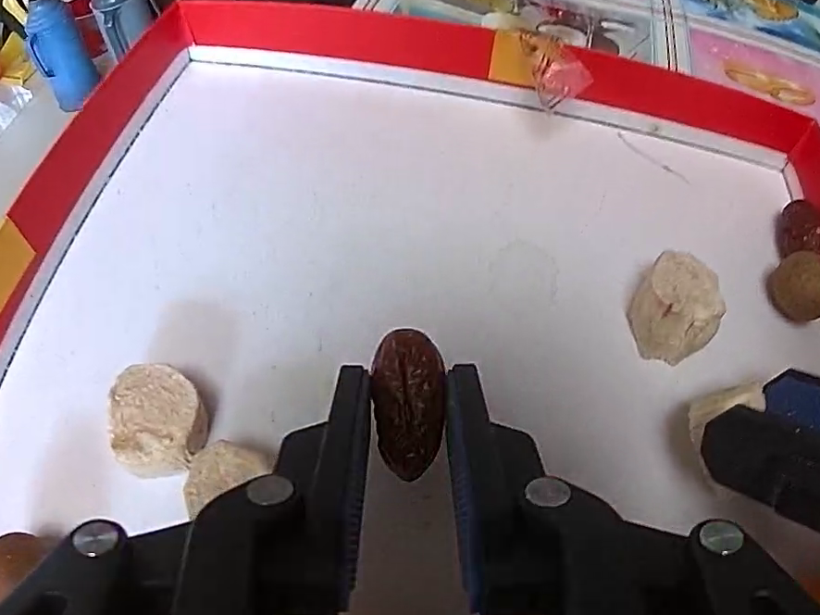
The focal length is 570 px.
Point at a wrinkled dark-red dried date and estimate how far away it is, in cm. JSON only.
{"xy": [405, 414], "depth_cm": 11.3}
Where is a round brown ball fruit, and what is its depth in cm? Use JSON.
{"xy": [801, 286], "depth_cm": 14.6}
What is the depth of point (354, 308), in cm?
15.3
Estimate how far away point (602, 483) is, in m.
0.12
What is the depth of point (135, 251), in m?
0.16
